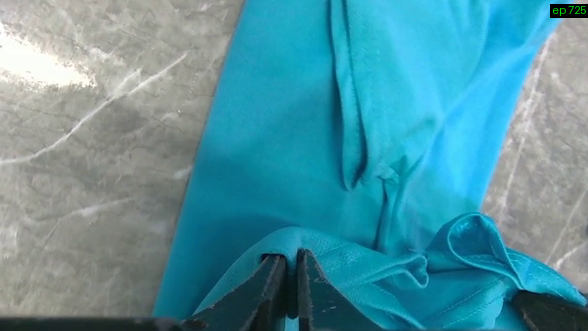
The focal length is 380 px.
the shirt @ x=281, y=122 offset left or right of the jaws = 0.9 centimetres left.
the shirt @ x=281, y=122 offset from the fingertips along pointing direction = 7.9 centimetres.
